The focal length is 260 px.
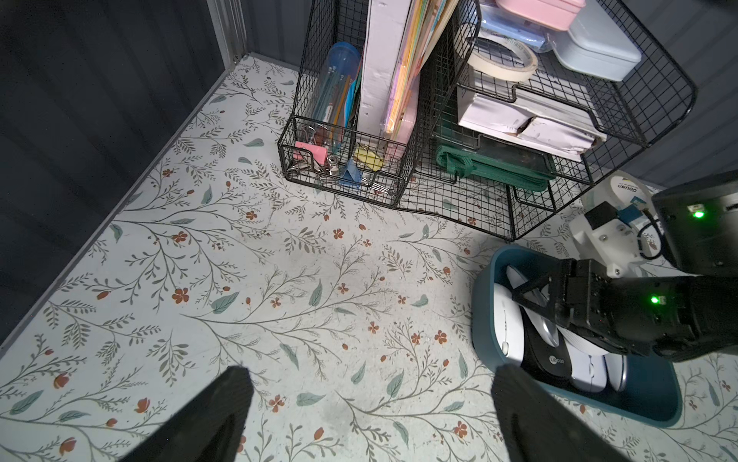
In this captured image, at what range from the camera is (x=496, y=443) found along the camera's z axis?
0.302 metres

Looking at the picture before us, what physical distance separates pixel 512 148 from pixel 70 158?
0.581 metres

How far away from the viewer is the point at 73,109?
30.6 cm

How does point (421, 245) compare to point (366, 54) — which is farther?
point (421, 245)

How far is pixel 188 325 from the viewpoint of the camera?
0.298 meters

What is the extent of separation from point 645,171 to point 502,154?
550 millimetres

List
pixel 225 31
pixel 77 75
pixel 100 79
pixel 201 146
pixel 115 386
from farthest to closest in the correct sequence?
pixel 225 31 > pixel 201 146 > pixel 100 79 > pixel 77 75 > pixel 115 386

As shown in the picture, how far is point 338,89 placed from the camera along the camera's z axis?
47.6 cm

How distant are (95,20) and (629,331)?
65.5 centimetres

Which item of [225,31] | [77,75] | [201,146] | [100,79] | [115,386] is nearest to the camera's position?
[115,386]

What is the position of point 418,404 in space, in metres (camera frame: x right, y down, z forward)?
(0.060, 0.192, 0.306)

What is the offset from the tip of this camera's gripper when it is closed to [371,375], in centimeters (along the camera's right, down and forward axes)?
(0.3, 11.2, 21.5)

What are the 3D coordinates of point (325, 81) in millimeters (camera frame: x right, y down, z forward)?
(-79, -260, 479)

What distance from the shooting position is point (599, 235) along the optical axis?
0.975 ft

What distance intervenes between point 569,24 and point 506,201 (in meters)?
0.265

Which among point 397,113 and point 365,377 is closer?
point 365,377

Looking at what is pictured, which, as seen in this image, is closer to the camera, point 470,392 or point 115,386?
point 115,386

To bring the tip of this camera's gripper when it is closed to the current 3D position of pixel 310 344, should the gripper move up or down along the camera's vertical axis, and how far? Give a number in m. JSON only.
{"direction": "down", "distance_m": 0.079}

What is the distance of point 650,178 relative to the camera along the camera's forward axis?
638mm

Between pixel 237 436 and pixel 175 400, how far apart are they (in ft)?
0.837

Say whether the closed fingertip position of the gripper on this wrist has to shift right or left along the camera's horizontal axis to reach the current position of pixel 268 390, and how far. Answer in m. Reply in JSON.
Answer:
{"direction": "left", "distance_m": 0.109}

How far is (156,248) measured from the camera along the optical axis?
0.330 m

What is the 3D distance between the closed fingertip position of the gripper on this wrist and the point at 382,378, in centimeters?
24.6

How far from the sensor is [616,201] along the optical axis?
477 mm

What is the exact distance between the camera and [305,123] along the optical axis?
1.279 feet

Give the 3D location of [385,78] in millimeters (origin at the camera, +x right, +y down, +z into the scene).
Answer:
(22, -186, 338)

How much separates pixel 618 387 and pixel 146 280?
601mm
